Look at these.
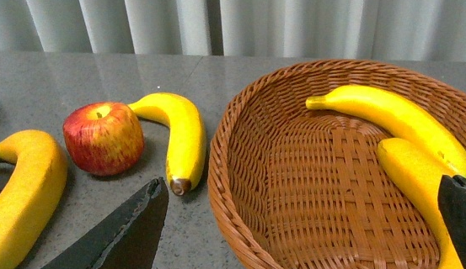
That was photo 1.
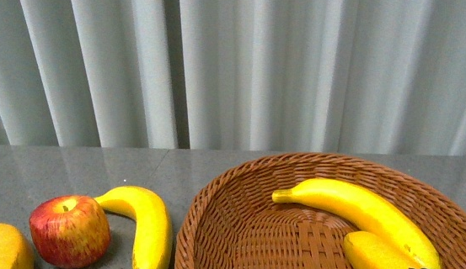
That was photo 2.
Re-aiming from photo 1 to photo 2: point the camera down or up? Up
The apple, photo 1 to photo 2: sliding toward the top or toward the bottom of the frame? Toward the bottom
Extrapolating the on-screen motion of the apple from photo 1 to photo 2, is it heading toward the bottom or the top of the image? The bottom
